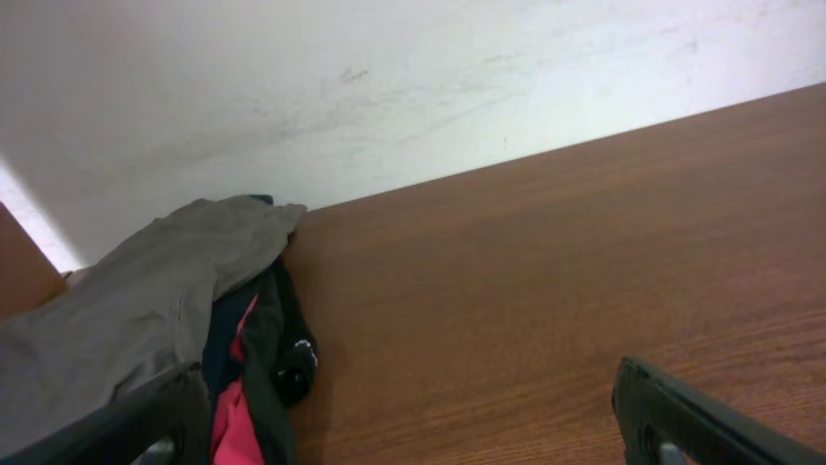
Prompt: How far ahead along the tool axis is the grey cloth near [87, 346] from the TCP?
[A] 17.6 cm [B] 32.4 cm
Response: [A] 17.6 cm

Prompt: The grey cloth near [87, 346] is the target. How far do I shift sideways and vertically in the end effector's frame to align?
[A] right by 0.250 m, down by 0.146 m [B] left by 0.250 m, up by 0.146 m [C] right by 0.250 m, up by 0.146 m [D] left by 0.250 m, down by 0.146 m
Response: [D] left by 0.250 m, down by 0.146 m

